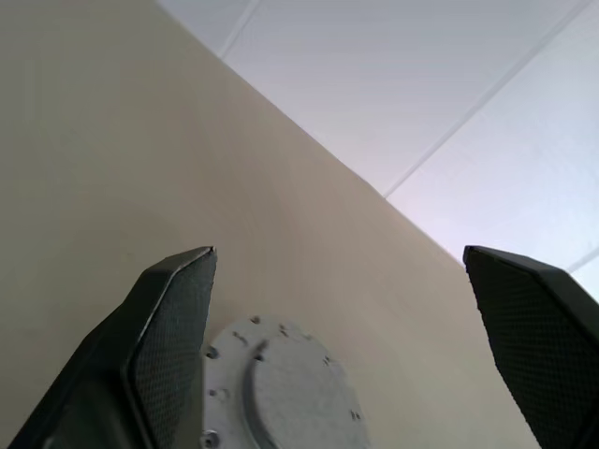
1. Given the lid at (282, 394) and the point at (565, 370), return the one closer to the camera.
point at (565, 370)
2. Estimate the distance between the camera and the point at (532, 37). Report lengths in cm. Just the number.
56.0
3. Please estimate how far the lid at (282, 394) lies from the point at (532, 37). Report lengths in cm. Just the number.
65.9
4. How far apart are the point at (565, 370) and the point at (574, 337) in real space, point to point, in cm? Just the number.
0.8
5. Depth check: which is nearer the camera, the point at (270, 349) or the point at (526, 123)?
point at (270, 349)
